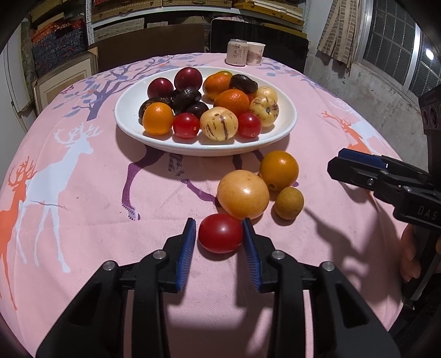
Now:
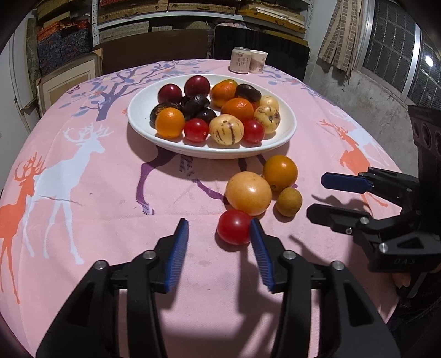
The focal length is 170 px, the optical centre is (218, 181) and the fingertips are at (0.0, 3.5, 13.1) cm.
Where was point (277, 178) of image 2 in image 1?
[276, 176]
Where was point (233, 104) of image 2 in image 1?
[227, 95]
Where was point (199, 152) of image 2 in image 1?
[188, 150]
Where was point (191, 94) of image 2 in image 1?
[182, 87]
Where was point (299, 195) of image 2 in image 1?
[301, 195]
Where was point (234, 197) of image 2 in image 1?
[226, 199]
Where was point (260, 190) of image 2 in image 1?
[255, 191]
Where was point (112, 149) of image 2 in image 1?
[100, 150]
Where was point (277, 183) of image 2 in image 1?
[275, 182]
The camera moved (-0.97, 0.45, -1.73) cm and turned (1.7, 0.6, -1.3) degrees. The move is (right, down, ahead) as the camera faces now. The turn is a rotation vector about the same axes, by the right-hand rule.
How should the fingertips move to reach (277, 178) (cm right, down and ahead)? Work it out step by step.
Same point in image 1: (276, 176)
Lens distortion: small
Without the rotation = (276, 176) rotated by (-1.7, -0.6, 1.3) degrees = (274, 182)
Shift in y = 182 - 178 = 4 px, too small to triangulate
Depth by eye ≈ 15.9 cm
Right of the camera ≈ 5.9 cm
Down from the camera ≈ -0.3 cm
Offset = (right, down, depth) - fingertips = (5.9, -0.3, 15.9) - (0.0, 3.5, 13.1) = (5.9, -3.8, 2.8) cm
If I closed now, would that point be between the fingertips? no
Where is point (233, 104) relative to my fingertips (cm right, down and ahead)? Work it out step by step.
Same point in image 1: (227, 95)
Lens distortion: small
Without the rotation = (227, 95) rotated by (-1.7, -0.6, 1.3) degrees = (227, 101)
Shift in x = 227 - 233 = -6 px, too small to triangulate
Depth by eye ≈ 20.3 cm
Right of the camera ≈ 2.0 cm
Down from the camera ≈ -10.0 cm
Offset = (right, down, depth) - fingertips = (2.0, -10.0, 20.3) - (0.0, 3.5, 13.1) = (2.0, -13.5, 7.2) cm
If I closed now, would that point be between the fingertips? no
